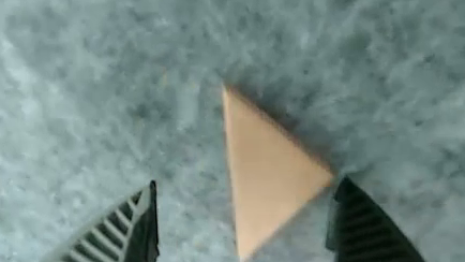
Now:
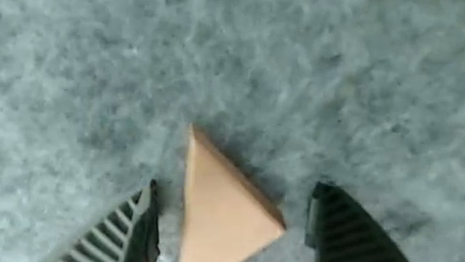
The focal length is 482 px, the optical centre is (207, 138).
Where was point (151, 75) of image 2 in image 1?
[182, 42]
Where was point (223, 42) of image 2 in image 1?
[241, 0]
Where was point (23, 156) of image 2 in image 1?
[84, 135]
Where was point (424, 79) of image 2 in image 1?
[449, 2]
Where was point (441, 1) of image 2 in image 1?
out of view
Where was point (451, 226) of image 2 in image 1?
out of view
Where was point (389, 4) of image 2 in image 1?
out of view
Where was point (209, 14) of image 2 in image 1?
out of view
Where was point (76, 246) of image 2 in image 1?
on the gripper
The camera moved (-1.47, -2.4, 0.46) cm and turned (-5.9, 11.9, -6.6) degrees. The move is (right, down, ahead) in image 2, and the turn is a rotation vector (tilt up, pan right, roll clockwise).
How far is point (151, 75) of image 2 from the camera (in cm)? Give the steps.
Match in image 1: (182, 42)
Lens distortion: small
Corrected for the turn = (182, 42) rotated by (5.9, -11.9, 6.6) degrees = (92, -23)
Disparity in y = -23 - 75 = -98 px
Pixels from centre = -23 - 138 = -161 px
Depth = (focal length * move down - pixels from centre * move ahead) / disparity = (482 * (-2.4) - (-161) * 0.46) / (-98) = (-1156.8 - (-74.06)) / (-98) = -1082.74 / (-98) = 11.0 cm
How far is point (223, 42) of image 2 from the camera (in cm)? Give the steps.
Match in image 1: (241, 0)
Lens distortion: small
Corrected for the turn = (241, 0) rotated by (5.9, -11.9, 6.6) degrees = (159, -57)
Disparity in y = -57 - 42 = -99 px
Pixels from centre = -57 - 138 = -195 px
Depth = (focal length * move down - pixels from centre * move ahead) / disparity = (482 * (-2.4) - (-195) * 0.46) / (-99) = (-1156.8 - (-89.7)) / (-99) = -1067.1 / (-99) = 10.8 cm
